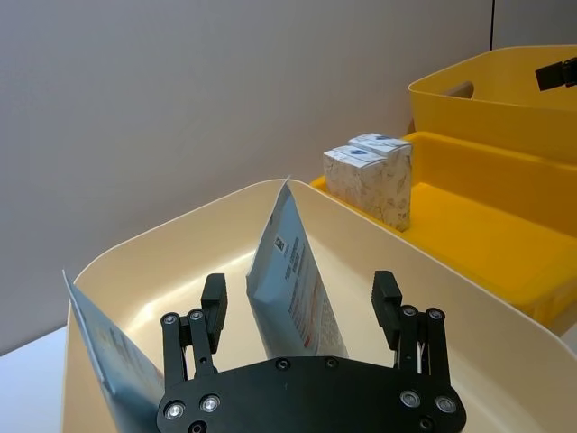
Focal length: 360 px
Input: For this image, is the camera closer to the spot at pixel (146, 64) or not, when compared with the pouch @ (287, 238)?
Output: No
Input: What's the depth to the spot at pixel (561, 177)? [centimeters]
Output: 31.4 centimeters
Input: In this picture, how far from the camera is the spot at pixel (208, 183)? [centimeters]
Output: 40.8 centimeters
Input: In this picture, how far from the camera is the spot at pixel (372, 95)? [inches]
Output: 18.1 inches
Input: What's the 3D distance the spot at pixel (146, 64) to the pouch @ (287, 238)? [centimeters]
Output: 26.7 centimeters
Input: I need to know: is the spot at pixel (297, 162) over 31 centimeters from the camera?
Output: Yes
